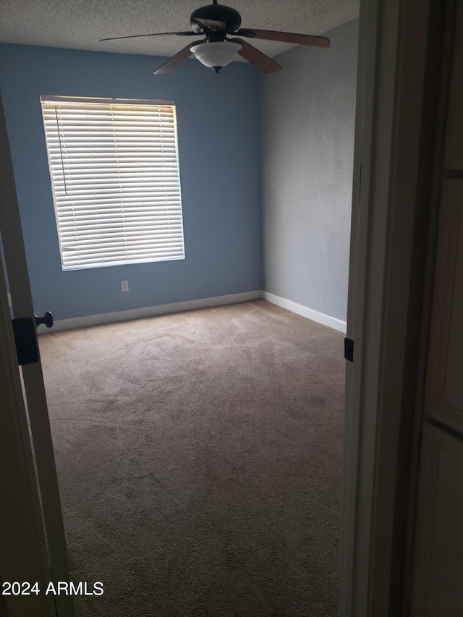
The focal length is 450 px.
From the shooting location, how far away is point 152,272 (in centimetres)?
483

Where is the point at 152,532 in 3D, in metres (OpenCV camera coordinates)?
(-0.32, 0.92, 1.82)

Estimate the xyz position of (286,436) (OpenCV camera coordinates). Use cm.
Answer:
(31, 72, 250)

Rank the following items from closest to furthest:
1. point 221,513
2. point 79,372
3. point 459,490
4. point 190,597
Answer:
point 459,490
point 190,597
point 221,513
point 79,372

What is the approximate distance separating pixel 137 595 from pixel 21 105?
4025 mm

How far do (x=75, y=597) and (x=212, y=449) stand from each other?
985 millimetres

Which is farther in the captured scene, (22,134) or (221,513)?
(22,134)

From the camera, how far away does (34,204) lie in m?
4.18

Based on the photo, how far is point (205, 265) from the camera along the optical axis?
5.08 m

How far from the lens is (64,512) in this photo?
76.7 inches

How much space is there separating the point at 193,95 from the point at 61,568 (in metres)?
4.48

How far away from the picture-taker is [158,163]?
4.66 m

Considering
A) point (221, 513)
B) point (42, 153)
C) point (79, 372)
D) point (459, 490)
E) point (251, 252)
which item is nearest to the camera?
point (459, 490)

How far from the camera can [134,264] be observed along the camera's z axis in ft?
15.5

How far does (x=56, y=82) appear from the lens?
159 inches

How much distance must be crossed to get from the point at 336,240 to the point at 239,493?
9.00 feet

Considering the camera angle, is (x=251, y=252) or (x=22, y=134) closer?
(x=22, y=134)

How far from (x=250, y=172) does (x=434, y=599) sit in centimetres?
461

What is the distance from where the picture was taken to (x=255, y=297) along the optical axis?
18.0ft

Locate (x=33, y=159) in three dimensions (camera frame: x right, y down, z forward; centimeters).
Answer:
(-183, -138, 412)

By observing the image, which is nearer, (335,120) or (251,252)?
(335,120)

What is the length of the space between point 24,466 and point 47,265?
3.70m

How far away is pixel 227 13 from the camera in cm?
232
